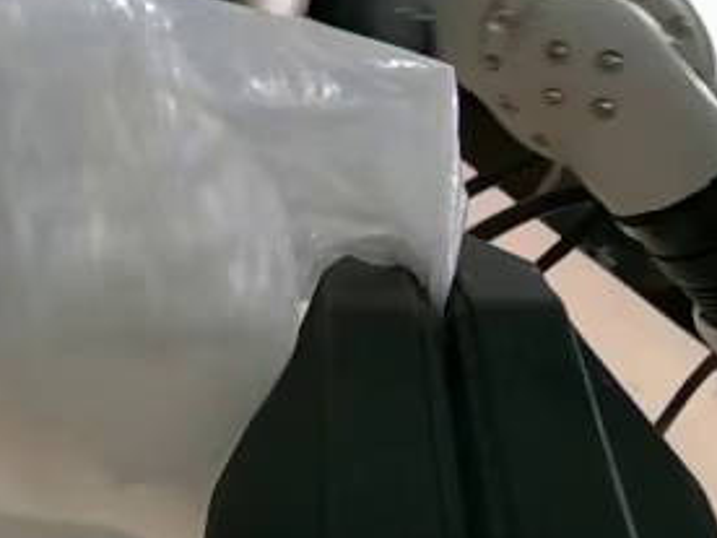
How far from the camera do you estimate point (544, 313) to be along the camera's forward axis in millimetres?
78

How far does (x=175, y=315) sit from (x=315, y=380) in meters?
0.030

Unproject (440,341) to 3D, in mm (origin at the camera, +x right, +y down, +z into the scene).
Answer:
(6, 5, 77)

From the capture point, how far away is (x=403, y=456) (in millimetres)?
65

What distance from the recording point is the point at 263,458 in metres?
0.066

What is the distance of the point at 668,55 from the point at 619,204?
0.130 ft

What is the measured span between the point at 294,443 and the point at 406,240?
27 mm

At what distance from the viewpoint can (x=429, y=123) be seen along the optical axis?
0.093 meters

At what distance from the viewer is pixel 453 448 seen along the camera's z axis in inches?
2.69

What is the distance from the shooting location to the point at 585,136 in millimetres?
219

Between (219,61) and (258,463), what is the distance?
0.151ft

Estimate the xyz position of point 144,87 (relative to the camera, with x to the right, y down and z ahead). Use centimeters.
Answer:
(-2.1, -1.8, 9.7)

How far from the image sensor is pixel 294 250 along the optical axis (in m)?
0.093

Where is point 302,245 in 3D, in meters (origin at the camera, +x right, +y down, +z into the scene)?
(-0.005, -0.002, 0.093)

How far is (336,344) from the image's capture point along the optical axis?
0.242 ft

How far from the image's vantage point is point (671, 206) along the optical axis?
8.94 inches
